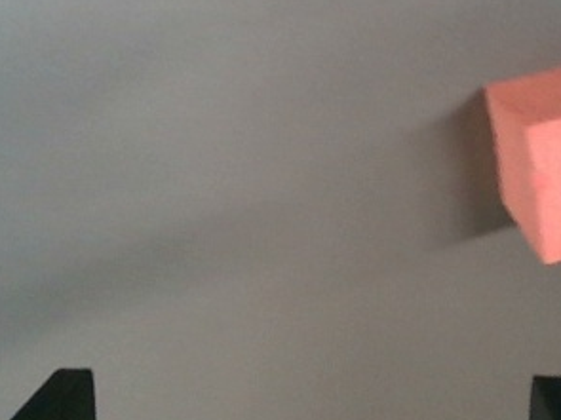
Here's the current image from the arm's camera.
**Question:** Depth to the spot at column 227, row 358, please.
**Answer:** 385 mm

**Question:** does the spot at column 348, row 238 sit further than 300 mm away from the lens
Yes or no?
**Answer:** yes

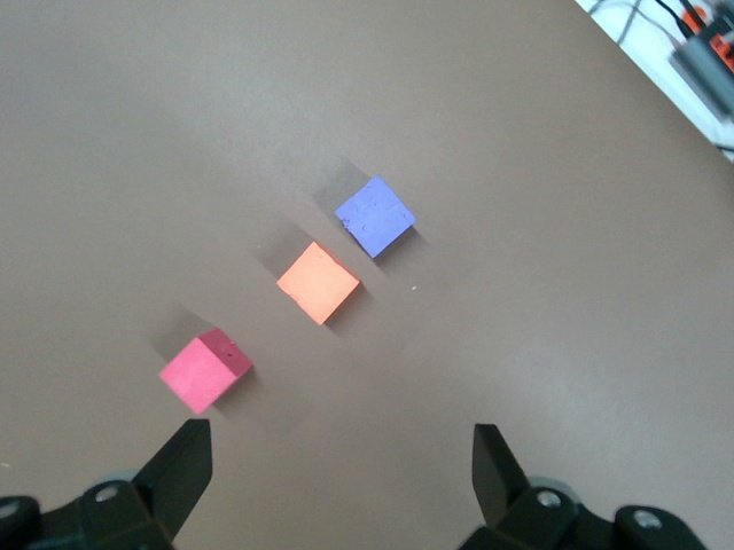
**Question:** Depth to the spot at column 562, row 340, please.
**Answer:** 511 mm

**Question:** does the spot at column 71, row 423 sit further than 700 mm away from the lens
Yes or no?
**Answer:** no

